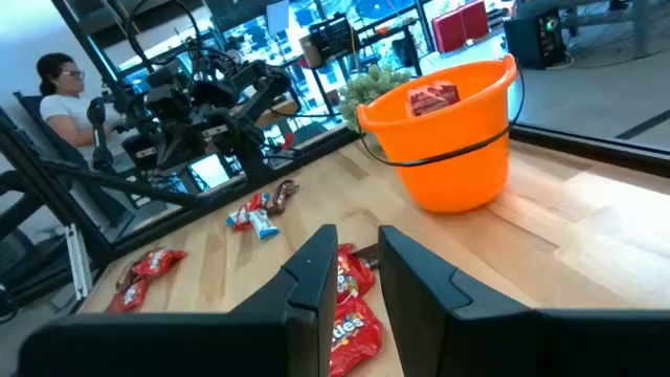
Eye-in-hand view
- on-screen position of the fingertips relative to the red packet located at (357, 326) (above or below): Above.
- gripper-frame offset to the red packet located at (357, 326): Right 1.0 cm, then down 16.2 cm, then forward 13.8 cm.
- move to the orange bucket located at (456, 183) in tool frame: Right 11.7 cm, then down 6.5 cm, then forward 23.5 cm.
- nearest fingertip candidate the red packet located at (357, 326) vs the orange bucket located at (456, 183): The red packet.
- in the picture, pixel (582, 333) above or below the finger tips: Below.
